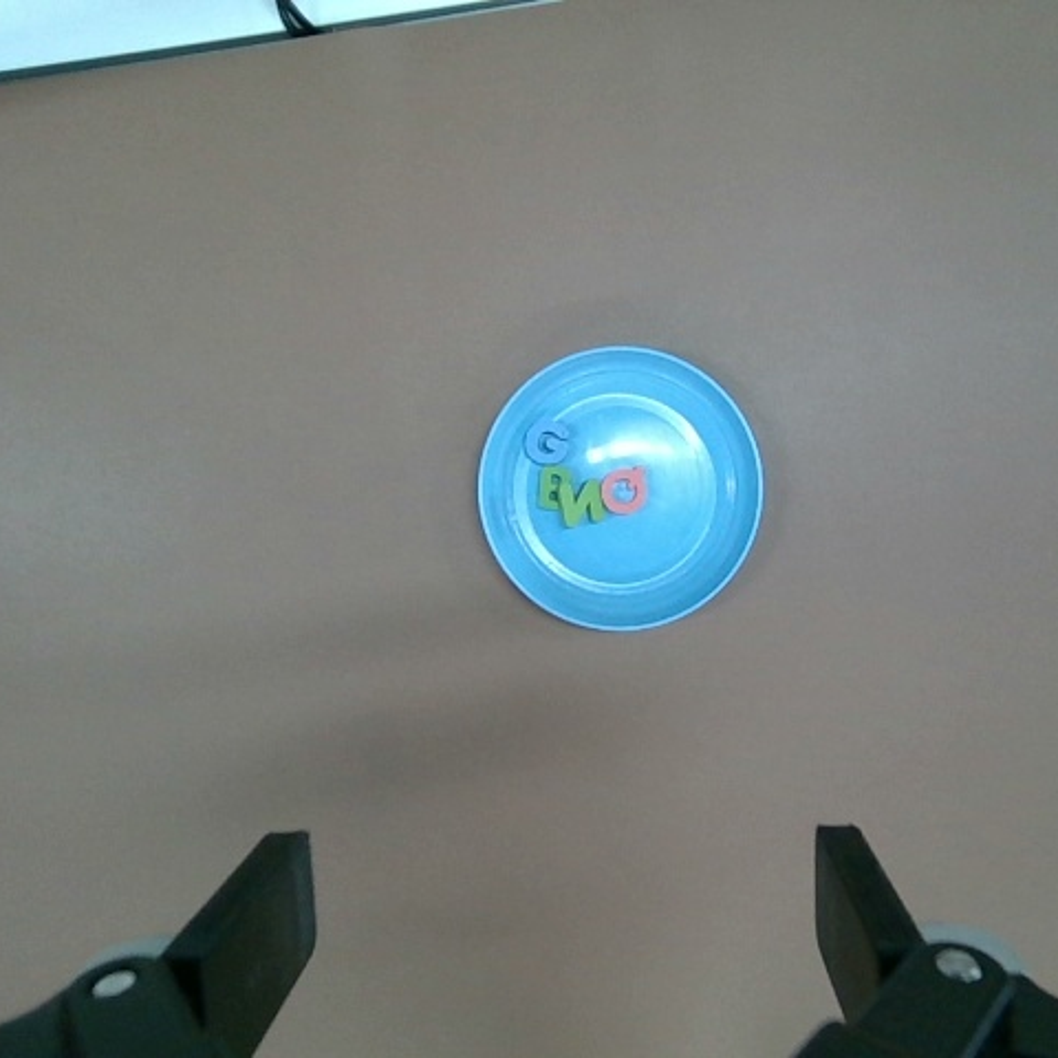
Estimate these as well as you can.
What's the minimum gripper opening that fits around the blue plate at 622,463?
19.7 cm.
